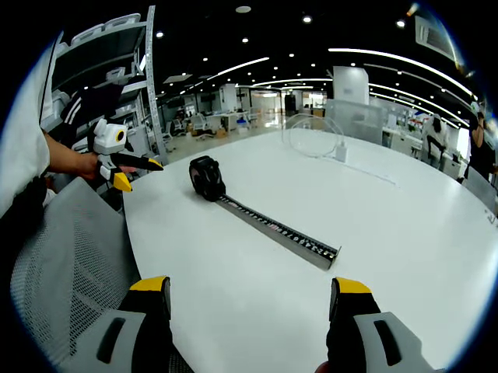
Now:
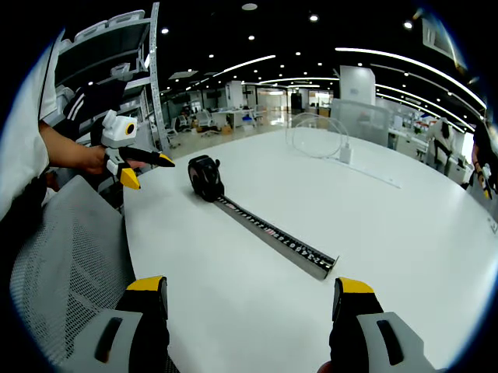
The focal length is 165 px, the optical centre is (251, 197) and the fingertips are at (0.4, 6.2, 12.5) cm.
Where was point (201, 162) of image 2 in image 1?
[203, 162]
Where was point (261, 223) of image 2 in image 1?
[264, 219]
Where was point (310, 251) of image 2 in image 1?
[314, 243]
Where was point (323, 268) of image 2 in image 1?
[327, 258]
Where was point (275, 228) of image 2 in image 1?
[278, 223]
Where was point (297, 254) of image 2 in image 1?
[301, 246]
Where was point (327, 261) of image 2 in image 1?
[330, 252]
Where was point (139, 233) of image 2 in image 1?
[140, 233]
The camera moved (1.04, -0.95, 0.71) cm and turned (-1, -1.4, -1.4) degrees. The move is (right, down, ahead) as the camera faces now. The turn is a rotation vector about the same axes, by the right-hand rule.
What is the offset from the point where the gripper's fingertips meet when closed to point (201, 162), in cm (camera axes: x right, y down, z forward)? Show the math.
In image 1: (203, 162)
Lens distortion: small
With the camera's turn undone = (203, 162) rotated by (1, 1.4, 1.4) degrees = (208, 158)
Shift in x = 208 - 201 = 7 px, too small to triangulate
Estimated depth ~ 30.9 cm
Right of the camera ~ -9.7 cm
Down from the camera ~ -7.0 cm
From the fingertips = (right, down, depth) - fingertips = (-9.7, -7.0, 30.9) - (0.4, 6.2, 12.5) = (-10.1, -13.2, 18.4) cm
Between the fingers? no
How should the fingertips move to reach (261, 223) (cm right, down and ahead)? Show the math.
In image 1: (264, 219)
Lens distortion: small
With the camera's turn undone = (264, 219) rotated by (1, 1.4, 1.4) degrees = (268, 216)
Shift in x = 268 - 261 = 7 px, too small to triangulate
Estimated depth ~ 25.4 cm
Right of the camera ~ 1.7 cm
Down from the camera ~ 4.0 cm
From the fingertips = (right, down, depth) - fingertips = (1.7, 4.0, 25.4) - (0.4, 6.2, 12.5) = (1.3, -2.2, 12.9) cm
Between the fingers? no
